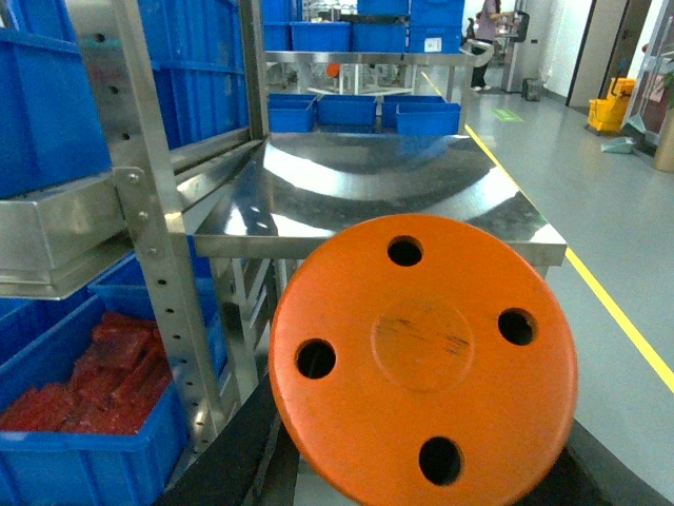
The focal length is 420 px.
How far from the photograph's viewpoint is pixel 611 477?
0.205 feet

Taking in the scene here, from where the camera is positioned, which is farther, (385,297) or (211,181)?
(211,181)

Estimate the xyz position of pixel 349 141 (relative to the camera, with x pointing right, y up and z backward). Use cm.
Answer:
(1.2, 30.9, -108.1)

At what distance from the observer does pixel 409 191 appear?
30.92 inches

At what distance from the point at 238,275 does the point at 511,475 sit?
2.081 ft

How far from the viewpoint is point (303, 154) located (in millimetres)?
985

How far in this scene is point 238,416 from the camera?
2.83 inches

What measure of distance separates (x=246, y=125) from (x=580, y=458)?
1189mm

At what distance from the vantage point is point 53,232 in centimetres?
39.7

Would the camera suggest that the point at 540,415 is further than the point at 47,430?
No

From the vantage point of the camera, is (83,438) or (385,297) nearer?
(385,297)

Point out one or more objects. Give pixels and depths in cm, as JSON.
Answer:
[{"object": "orange cap", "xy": [423, 358], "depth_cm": 6.4}]

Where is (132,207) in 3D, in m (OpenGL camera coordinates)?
(-0.253, 0.066, -0.503)

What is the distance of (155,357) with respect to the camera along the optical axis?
950mm

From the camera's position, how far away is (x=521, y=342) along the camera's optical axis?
66mm

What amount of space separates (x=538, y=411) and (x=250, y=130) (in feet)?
3.691

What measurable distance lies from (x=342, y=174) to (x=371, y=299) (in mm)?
820

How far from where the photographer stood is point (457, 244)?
0.067 metres
